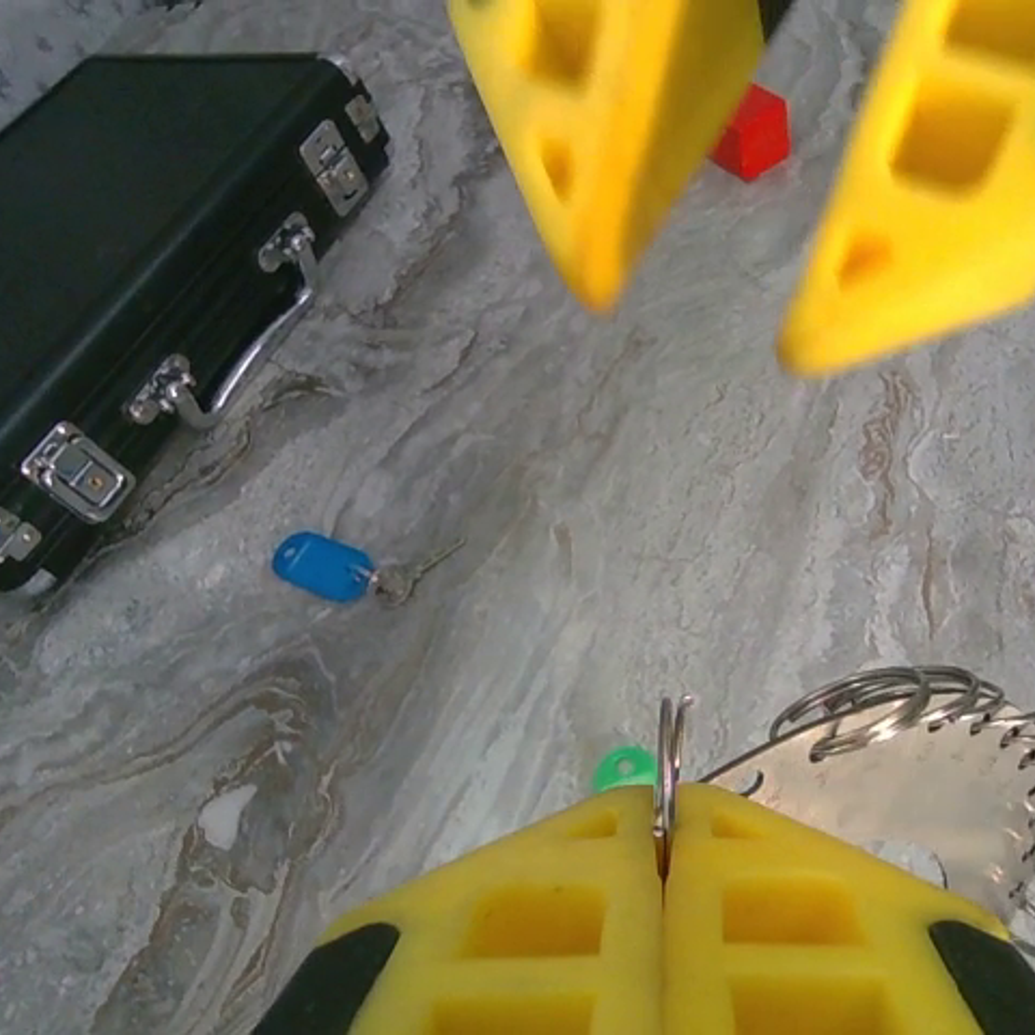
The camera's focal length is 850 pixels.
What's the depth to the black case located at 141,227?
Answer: Around 14.7 inches.
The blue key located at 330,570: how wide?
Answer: My estimate is 0.9 inches.
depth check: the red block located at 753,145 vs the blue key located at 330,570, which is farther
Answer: The red block is the farther one.
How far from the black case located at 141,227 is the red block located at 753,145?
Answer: Approximately 11.1 inches.
